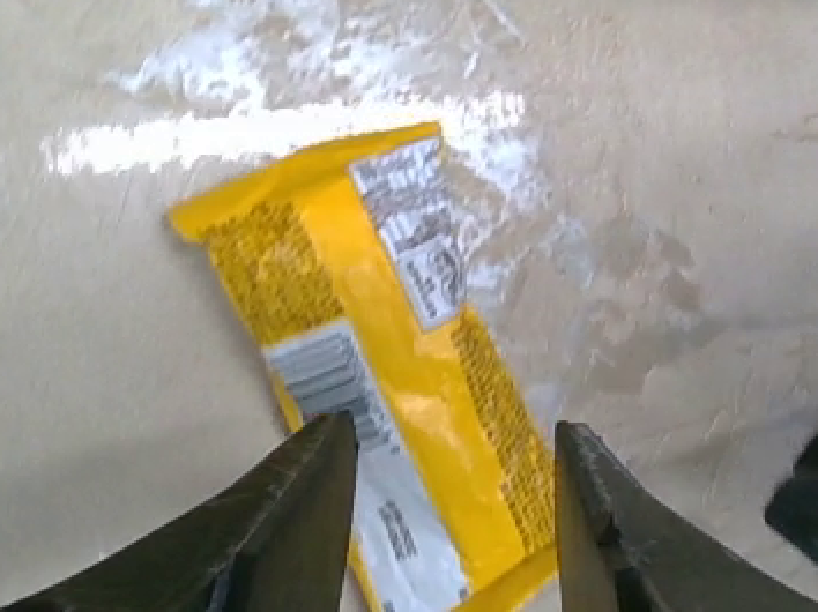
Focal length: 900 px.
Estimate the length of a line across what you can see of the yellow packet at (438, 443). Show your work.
Actual size ≈ 12.3 cm
Edge pixels: (294, 155), (519, 603)
Apparent size = √((519 − 294)² + (603 − 155)²) = 501 px
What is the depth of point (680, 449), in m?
0.266
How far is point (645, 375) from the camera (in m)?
0.260
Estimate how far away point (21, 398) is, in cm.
19.2
